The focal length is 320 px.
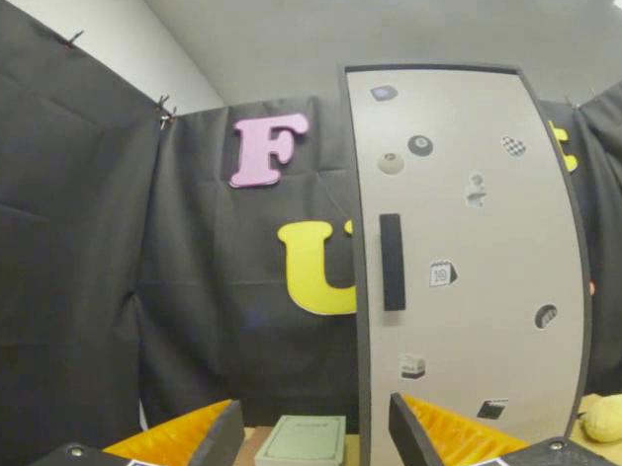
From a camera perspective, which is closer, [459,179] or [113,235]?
[459,179]

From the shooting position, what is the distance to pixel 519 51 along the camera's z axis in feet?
5.62

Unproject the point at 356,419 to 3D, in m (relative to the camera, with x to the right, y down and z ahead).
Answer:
(0.144, 0.672, 0.837)

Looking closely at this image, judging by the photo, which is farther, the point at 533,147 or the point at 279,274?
the point at 279,274

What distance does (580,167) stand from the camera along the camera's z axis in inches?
36.72

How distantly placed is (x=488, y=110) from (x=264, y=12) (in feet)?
6.77

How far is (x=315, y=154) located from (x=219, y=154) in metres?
0.39

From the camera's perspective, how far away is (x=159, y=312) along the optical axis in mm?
1003

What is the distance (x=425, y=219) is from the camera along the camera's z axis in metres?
0.49

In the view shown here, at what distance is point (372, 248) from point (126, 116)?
1198 mm

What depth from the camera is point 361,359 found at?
0.45m

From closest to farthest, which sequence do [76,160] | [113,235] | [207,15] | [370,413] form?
1. [370,413]
2. [76,160]
3. [113,235]
4. [207,15]

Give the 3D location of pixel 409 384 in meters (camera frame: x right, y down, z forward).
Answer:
(0.155, 0.269, 0.426)

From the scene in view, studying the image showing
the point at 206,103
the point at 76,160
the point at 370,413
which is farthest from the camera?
the point at 206,103

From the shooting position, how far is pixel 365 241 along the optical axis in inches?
19.66

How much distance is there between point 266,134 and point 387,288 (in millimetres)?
999

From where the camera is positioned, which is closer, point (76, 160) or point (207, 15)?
point (76, 160)

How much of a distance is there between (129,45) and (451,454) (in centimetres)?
224.5

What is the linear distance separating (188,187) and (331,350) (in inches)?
33.89

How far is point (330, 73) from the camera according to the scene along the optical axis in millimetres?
2437

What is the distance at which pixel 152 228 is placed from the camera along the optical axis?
1.10m

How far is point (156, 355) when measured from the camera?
95.5 cm

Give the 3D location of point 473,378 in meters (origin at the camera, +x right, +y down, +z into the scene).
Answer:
(0.260, 0.263, 0.408)
